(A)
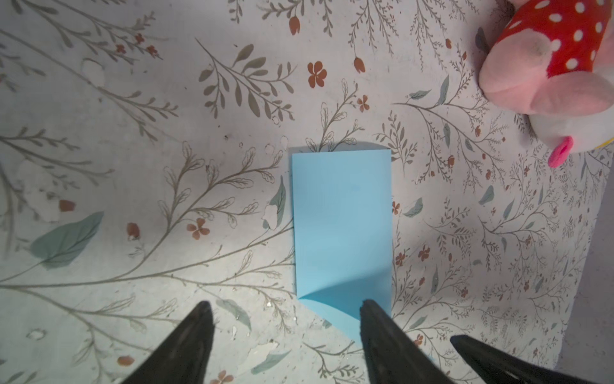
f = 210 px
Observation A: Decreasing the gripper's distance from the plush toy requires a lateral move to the right.
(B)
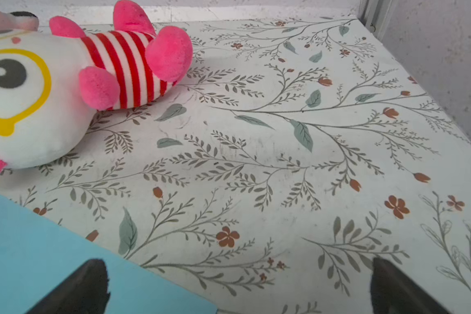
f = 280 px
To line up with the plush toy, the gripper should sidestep left.
